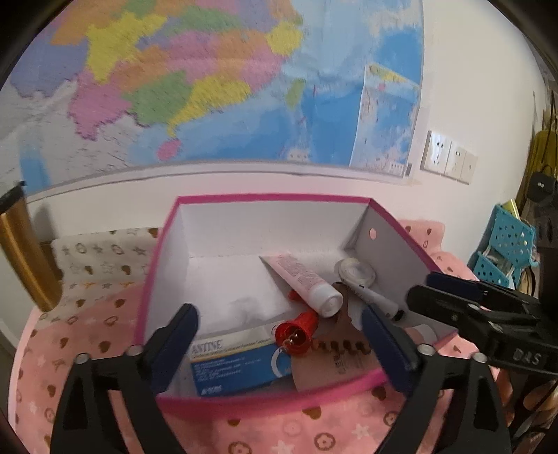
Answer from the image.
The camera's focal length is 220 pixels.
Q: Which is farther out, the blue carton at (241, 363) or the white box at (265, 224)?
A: The white box
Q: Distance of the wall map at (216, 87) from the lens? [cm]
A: Roughly 21.4cm
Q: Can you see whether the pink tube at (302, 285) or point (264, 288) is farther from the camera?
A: Point (264, 288)
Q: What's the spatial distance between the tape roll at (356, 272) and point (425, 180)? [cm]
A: Roughly 27.0cm
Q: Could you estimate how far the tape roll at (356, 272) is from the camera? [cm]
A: Roughly 32.9cm
